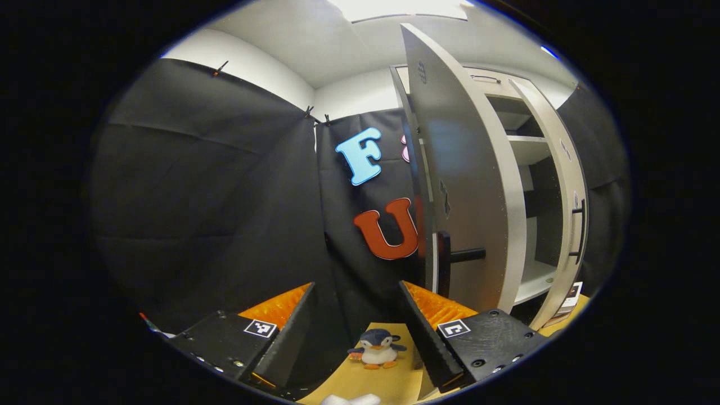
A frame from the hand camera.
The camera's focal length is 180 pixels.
shallower of the spot at pixel 343,276 and the spot at pixel 218,214	the spot at pixel 218,214
shallower of the spot at pixel 383,181 and the spot at pixel 241,285	the spot at pixel 241,285
the spot at pixel 315,252 distance from viewpoint	87.1 centimetres
the spot at pixel 368,288 depth value	93.3 centimetres
depth at the spot at pixel 343,340	89.5 centimetres
distance from the spot at pixel 343,340 to the spot at pixel 241,285	88.3 centimetres
distance between the spot at pixel 383,181 and the spot at pixel 343,276	63.8 centimetres
